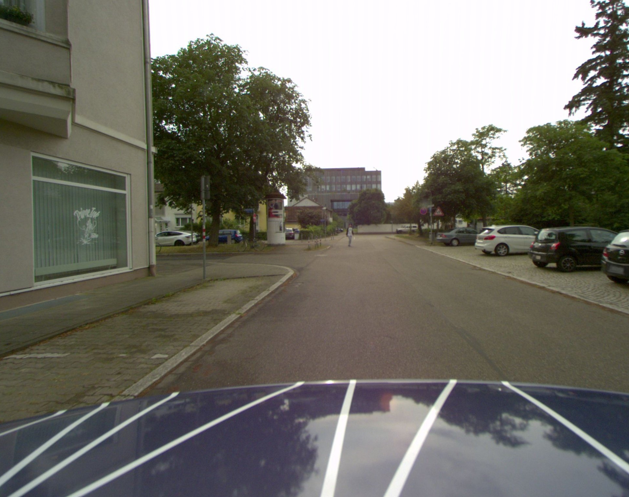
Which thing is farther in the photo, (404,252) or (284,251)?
(284,251)

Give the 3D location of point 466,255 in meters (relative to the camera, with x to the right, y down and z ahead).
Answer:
(8.43, 0.43, 15.33)

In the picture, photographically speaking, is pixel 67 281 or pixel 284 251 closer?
pixel 67 281

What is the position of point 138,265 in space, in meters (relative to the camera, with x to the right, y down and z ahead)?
(-4.96, 0.46, 9.40)

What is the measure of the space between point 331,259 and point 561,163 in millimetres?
13589

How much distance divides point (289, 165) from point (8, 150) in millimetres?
19673

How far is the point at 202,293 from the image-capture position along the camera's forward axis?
8.20 metres

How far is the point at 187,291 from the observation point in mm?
8192

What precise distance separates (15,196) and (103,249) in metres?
2.62

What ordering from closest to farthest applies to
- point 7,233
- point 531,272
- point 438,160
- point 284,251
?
point 7,233 < point 531,272 < point 284,251 < point 438,160

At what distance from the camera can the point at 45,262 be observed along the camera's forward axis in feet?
23.7

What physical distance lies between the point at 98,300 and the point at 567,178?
20203 millimetres

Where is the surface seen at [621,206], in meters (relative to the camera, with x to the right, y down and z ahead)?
(22.07, -2.99, 18.35)

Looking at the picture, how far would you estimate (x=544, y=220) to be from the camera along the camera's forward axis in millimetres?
25888

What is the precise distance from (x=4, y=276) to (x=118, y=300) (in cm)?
183

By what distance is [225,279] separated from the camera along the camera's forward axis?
991cm

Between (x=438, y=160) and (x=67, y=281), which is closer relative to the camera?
(x=67, y=281)

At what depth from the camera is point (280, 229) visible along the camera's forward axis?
2344cm

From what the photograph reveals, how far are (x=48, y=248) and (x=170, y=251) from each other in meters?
15.4

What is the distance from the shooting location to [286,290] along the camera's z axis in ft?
27.8

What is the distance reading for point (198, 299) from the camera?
24.5 feet

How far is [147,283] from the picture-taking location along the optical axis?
942cm

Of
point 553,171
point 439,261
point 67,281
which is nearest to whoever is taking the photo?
point 67,281
